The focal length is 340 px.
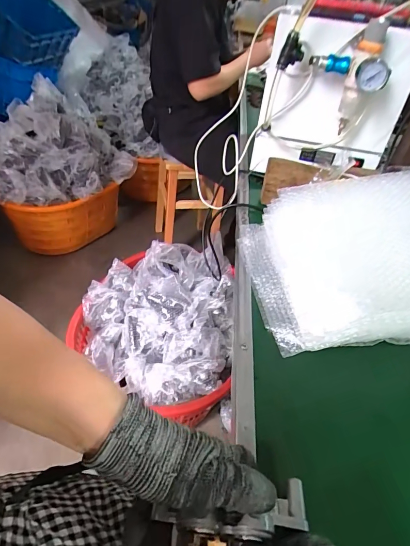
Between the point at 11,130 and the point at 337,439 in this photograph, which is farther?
the point at 11,130

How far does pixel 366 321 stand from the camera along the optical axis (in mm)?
338

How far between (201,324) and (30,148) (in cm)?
96.6

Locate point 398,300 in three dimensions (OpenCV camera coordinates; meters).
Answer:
(0.192, 0.027, 0.341)

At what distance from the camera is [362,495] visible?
0.304 metres

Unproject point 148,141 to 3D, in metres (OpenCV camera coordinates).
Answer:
(-0.278, -0.646, 1.690)

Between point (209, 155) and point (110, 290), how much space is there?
575mm

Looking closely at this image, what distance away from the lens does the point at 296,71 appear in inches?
21.38

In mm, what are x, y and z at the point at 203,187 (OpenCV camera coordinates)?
(-6, -403, 1612)

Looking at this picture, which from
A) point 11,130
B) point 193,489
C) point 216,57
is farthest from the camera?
point 11,130

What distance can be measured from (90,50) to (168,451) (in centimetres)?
247.3

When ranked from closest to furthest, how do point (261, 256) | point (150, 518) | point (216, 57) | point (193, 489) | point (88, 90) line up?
1. point (193, 489)
2. point (150, 518)
3. point (261, 256)
4. point (216, 57)
5. point (88, 90)

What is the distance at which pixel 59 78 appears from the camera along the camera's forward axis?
96.14 inches

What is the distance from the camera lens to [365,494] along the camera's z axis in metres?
0.305

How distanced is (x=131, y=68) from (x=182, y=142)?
1253mm

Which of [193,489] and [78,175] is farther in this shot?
[78,175]

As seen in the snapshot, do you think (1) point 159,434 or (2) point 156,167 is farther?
(2) point 156,167

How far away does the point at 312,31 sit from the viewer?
53.8 cm

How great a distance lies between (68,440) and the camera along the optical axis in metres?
0.227

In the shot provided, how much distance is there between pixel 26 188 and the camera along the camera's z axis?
50.72 inches

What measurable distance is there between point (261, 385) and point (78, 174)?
1.266 metres

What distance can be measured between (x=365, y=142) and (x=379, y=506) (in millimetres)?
568

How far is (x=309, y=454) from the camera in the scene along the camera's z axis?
32.4 cm
